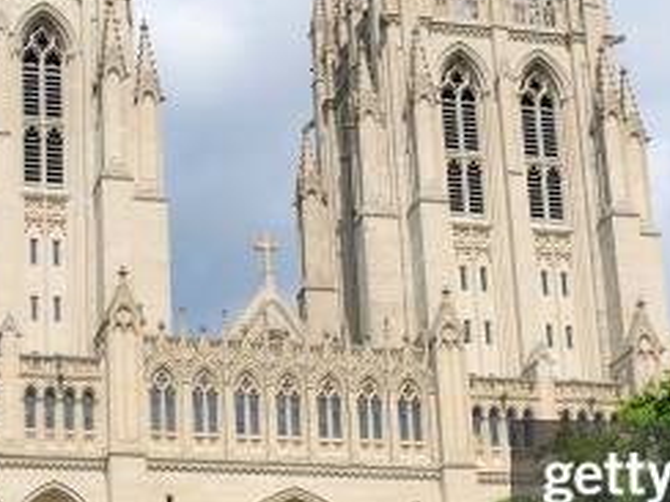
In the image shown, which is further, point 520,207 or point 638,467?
point 520,207

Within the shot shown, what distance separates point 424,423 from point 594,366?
8086mm

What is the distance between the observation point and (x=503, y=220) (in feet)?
240

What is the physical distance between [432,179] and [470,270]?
3449 millimetres

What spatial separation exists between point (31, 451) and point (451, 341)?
14047mm

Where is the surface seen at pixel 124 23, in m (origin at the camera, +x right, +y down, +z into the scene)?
(-7.16, -7.77, 71.91)

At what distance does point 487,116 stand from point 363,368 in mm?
12436

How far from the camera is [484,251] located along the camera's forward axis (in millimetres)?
72911

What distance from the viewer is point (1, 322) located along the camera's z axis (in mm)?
66154

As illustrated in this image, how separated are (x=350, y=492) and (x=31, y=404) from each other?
33.4 feet

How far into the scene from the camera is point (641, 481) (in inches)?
1429

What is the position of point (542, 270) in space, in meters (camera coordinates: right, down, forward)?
(7.22, 0.67, 72.93)

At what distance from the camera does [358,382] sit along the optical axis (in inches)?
2627

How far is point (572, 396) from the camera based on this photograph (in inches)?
2719

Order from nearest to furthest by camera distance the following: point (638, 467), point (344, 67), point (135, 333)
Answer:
1. point (638, 467)
2. point (135, 333)
3. point (344, 67)

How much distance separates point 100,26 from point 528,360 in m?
18.5

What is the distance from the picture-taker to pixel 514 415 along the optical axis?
6837cm

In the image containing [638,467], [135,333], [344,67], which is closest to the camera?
[638,467]

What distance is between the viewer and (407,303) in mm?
71392

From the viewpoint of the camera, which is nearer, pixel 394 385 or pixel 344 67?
pixel 394 385

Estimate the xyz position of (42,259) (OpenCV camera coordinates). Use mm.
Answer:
(-9513, 271, 68388)

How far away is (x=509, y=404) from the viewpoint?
68446mm

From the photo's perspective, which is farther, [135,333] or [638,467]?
[135,333]
